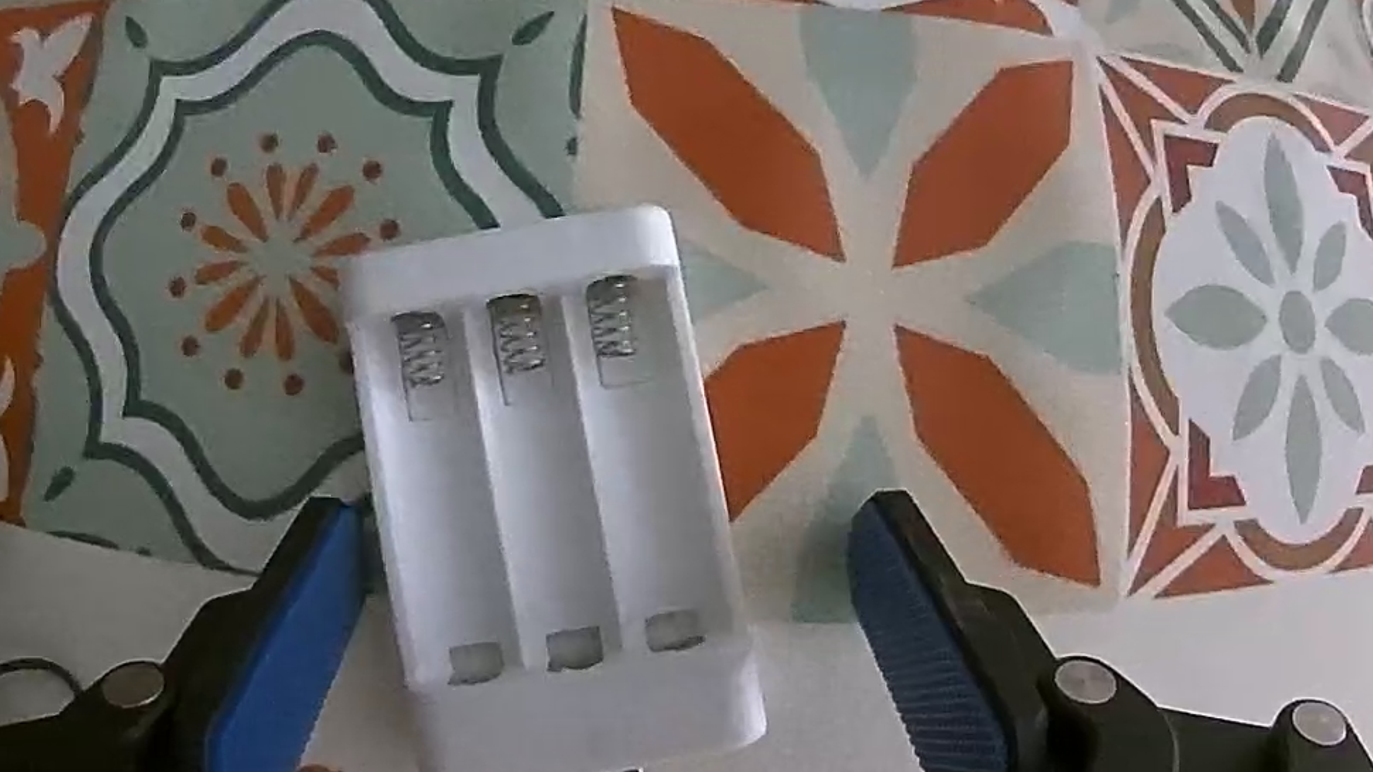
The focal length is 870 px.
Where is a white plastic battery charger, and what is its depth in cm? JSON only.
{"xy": [563, 583], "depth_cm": 11.5}
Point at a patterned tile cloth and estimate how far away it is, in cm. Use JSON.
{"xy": [1168, 143], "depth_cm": 13.6}
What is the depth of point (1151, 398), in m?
0.125
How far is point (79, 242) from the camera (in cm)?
13.3
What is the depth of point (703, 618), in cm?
11.1
